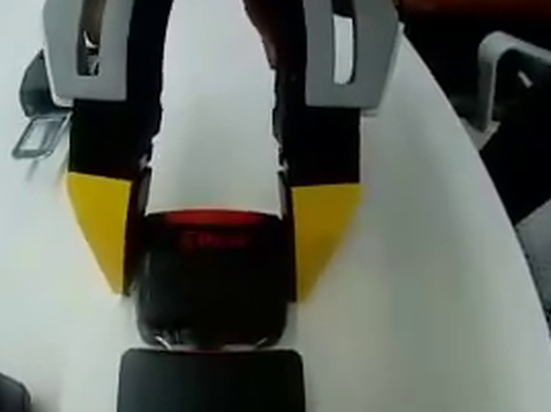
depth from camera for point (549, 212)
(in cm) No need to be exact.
About 19cm.

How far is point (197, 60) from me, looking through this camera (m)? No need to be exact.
The depth is 0.26m.

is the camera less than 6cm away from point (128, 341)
no

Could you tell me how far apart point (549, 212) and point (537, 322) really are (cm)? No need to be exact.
roughly 6cm

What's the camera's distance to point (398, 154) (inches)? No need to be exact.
I'd estimate 9in.

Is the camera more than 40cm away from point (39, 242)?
no

